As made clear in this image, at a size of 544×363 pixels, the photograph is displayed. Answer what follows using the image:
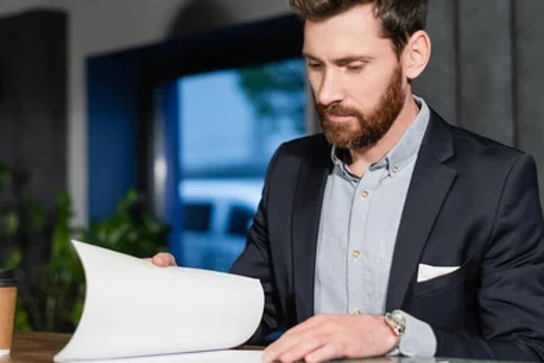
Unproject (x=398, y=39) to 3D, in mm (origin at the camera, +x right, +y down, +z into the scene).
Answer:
(219, -246, 1996)

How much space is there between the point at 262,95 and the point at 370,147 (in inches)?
107

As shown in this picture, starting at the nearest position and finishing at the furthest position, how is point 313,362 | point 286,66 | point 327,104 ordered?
1. point 313,362
2. point 327,104
3. point 286,66

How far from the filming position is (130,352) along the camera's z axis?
1.53 metres

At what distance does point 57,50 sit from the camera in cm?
517

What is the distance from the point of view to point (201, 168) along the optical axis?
5106 millimetres

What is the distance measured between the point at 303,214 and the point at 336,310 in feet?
0.61

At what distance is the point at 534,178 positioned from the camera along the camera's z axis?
195 cm

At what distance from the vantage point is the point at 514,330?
1736 mm

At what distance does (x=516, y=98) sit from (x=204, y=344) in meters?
1.82

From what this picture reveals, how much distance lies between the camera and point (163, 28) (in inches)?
185

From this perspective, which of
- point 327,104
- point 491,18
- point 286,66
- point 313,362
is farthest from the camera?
point 286,66

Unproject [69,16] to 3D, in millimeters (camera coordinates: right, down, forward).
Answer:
(-923, -752, 5210)

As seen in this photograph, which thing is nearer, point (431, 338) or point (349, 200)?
point (431, 338)

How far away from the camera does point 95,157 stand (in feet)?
16.6

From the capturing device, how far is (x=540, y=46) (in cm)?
312

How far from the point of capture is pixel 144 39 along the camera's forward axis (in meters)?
4.80

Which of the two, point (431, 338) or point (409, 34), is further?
point (409, 34)

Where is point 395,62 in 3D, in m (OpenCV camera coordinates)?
(0.22, -0.21, 2.00)

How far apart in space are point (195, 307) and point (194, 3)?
3125mm

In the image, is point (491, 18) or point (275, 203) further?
point (491, 18)

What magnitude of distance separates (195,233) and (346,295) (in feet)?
9.95

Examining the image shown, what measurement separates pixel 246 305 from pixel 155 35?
323 centimetres
